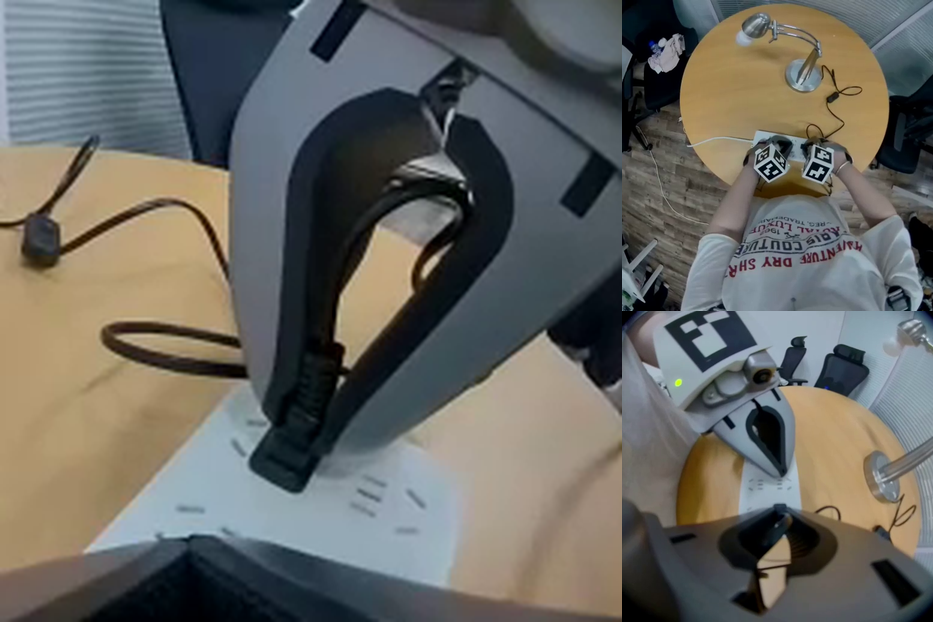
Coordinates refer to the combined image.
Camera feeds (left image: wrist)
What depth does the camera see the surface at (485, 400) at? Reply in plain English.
I'd estimate 24.8 cm.

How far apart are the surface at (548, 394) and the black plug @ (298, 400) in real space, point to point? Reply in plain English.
Somewhere around 20.9 cm.

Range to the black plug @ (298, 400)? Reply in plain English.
Approximately 12.3 cm.

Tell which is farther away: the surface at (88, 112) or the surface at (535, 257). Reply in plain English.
the surface at (88, 112)

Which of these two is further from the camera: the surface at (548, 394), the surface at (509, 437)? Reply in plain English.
The surface at (548, 394).

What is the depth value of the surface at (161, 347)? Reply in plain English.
I'd say 21.5 cm.

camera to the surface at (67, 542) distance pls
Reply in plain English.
The depth is 11.6 cm.

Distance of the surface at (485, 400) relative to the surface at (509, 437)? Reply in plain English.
About 2.7 cm, straight-line.

